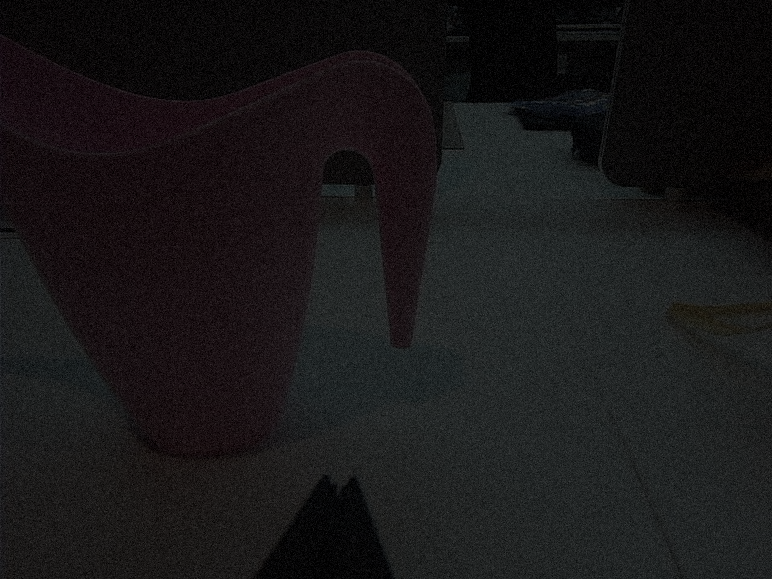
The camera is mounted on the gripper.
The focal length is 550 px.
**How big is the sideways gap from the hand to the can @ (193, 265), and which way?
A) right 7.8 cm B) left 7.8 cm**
B

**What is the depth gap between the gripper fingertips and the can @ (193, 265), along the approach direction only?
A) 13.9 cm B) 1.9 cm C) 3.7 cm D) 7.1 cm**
A

